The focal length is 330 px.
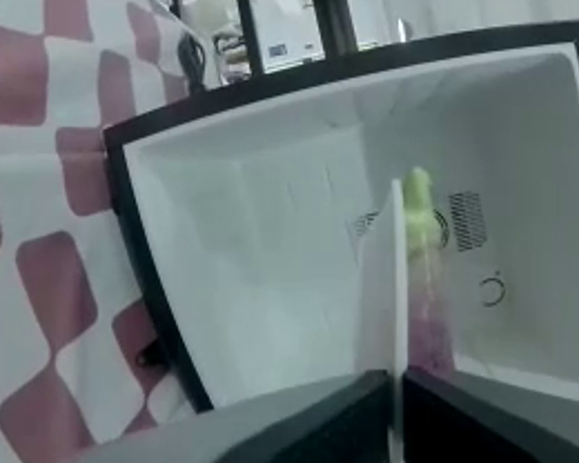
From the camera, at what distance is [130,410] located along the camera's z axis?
305 mm

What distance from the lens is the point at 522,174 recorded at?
0.319 m

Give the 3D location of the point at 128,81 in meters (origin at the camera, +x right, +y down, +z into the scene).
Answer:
(-0.206, -0.180, 0.393)

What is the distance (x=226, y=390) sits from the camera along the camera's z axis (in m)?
0.381

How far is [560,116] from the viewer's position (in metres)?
0.229

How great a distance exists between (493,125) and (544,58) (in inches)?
5.59

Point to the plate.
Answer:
[393, 292]

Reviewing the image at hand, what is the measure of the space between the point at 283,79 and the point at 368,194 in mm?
257

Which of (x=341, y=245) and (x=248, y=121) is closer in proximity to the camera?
(x=248, y=121)

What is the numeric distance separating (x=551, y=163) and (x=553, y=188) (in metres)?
0.026

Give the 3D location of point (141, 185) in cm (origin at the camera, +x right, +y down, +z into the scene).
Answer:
(-14.2, -4.2, 32.1)

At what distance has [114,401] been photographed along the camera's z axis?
0.291m

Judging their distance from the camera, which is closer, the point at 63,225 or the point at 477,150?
the point at 63,225

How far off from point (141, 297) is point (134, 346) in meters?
0.052

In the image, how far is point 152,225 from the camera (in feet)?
1.083

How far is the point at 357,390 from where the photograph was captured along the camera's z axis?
94 millimetres

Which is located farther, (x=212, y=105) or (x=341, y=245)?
(x=341, y=245)

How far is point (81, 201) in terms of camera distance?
1.019 ft
